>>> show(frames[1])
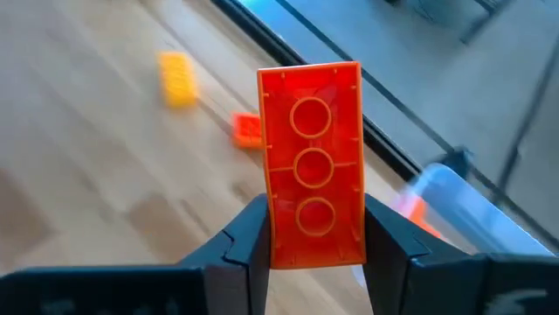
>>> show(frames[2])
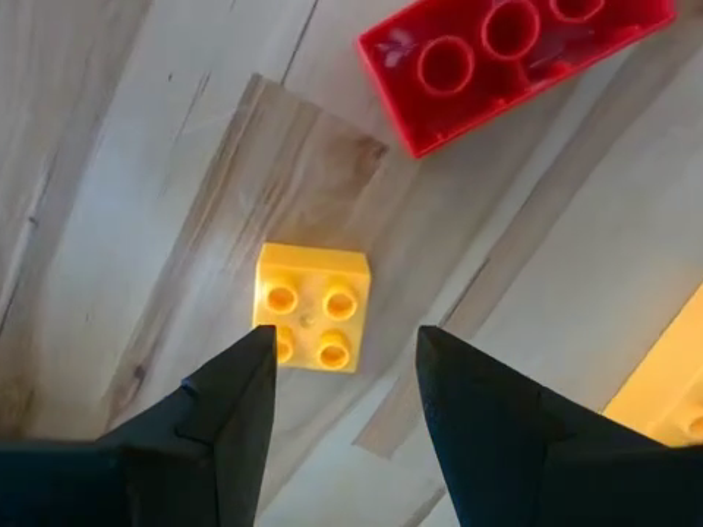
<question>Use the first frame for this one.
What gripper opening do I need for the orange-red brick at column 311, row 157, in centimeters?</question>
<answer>The orange-red brick at column 311, row 157: about 3 cm.</answer>
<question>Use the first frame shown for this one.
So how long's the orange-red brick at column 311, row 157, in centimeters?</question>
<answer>7 cm or so.</answer>
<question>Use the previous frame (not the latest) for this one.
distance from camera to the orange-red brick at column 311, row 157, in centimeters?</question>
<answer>The depth is 9 cm.</answer>
